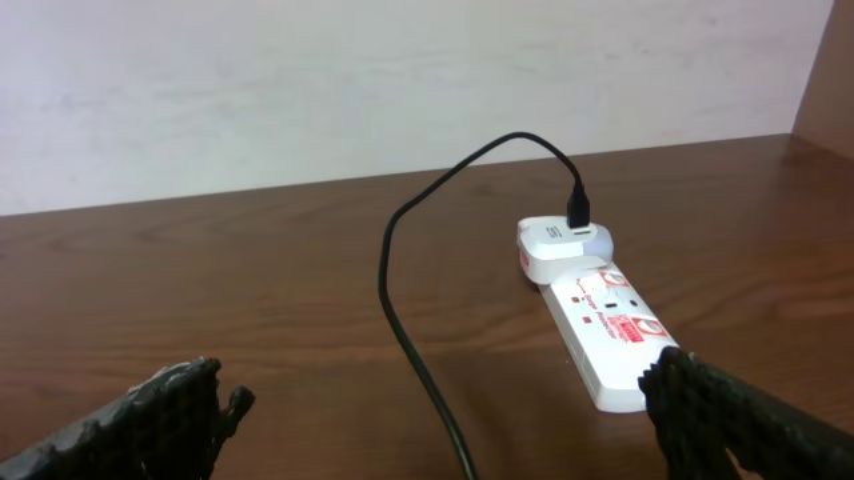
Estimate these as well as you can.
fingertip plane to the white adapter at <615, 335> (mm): 166
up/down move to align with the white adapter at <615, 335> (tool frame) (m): 0.11 down
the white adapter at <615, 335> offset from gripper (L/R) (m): 0.13 to the right
